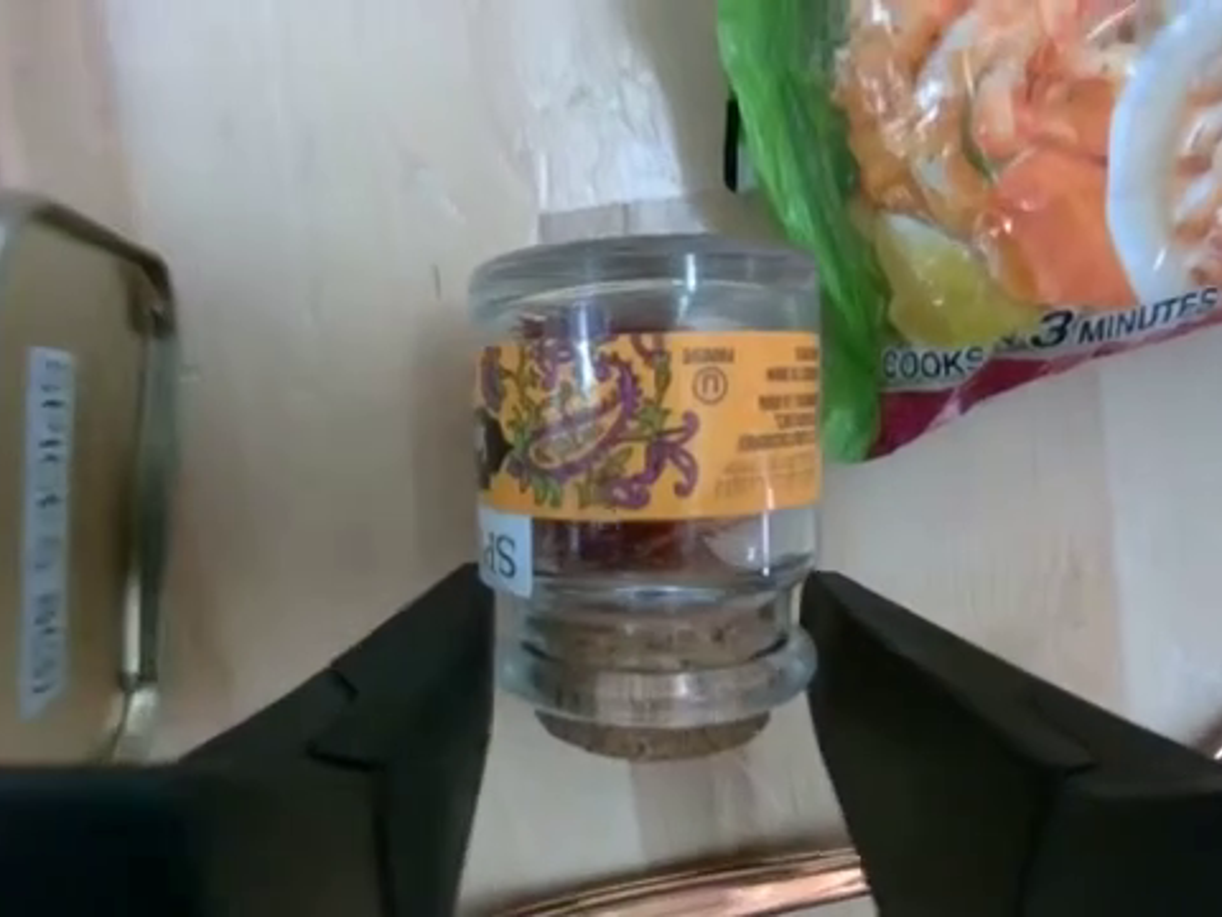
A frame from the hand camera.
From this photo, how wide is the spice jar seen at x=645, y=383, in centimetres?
3.7 cm
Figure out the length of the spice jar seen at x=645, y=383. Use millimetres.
54 mm
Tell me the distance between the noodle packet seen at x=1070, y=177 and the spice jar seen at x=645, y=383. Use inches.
2.3 in
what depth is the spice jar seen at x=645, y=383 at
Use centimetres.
8.3 cm
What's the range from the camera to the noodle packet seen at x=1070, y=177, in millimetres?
96 mm
